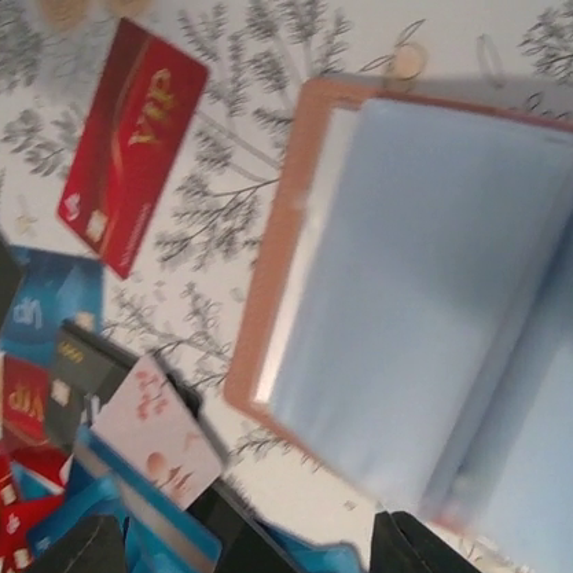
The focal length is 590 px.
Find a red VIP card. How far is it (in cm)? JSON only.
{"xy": [153, 79], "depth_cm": 21.2}
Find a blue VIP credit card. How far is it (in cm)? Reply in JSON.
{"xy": [177, 543], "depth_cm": 21.9}
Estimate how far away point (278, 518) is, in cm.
19.6
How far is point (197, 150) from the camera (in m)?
0.203
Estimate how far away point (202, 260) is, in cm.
20.7
